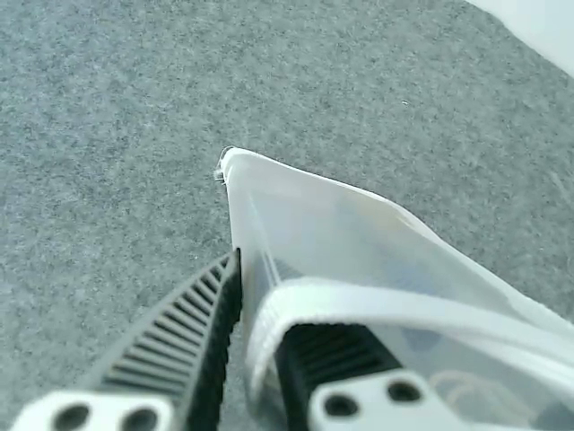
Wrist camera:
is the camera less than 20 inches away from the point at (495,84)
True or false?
true
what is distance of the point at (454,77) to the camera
~14.1 inches
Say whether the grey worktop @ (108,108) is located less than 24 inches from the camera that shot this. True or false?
true
